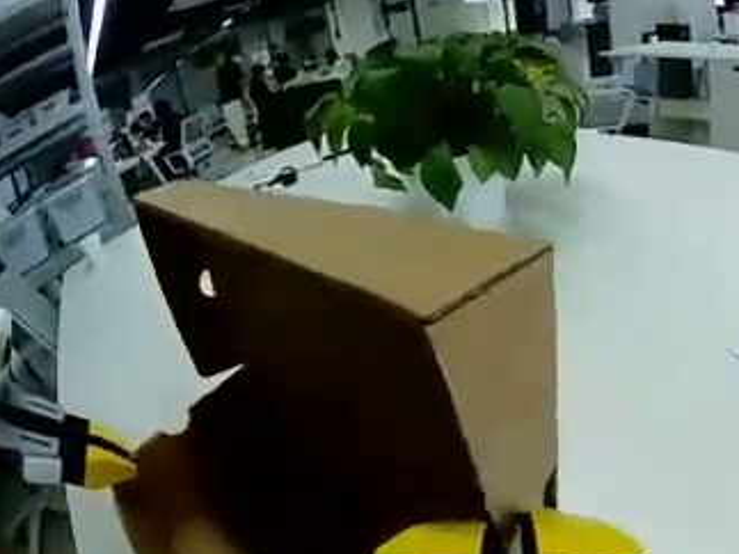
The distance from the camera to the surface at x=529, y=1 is 509 centimetres.
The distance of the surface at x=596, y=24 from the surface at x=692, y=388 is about 574 centimetres.
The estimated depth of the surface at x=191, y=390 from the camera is 55 centimetres.
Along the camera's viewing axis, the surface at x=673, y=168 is 71 centimetres out.
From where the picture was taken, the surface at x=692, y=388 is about 32 centimetres away.
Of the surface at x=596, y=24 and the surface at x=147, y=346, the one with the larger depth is the surface at x=596, y=24.
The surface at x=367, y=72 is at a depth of 54 centimetres.
